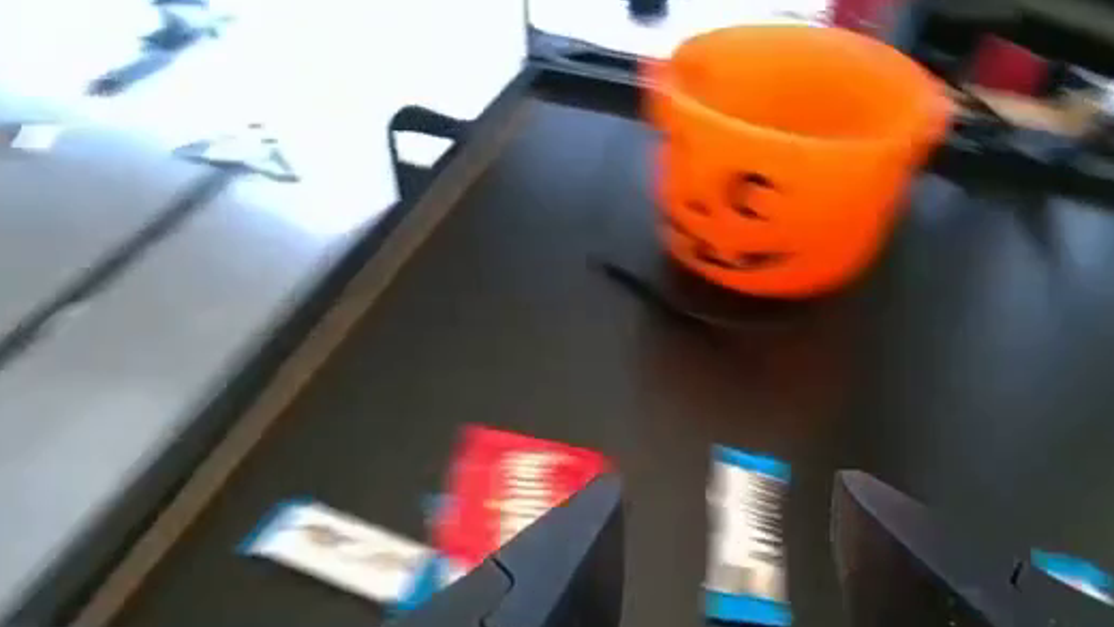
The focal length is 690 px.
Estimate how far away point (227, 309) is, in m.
1.615
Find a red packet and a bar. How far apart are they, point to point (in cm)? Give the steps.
Red packet: at (514, 486), depth ≈ 35.5 cm
Bar: at (749, 538), depth ≈ 35.1 cm
Offset across the image ≈ 12.3 cm
Depth offset = 35.5 − 35.1 = 0.4 cm
Straight-line distance = √(offset across the image² + depth offset²) = √(12.3² + 0.4²) = 12.3 cm
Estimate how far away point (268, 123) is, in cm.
217.6
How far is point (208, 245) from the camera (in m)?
1.764
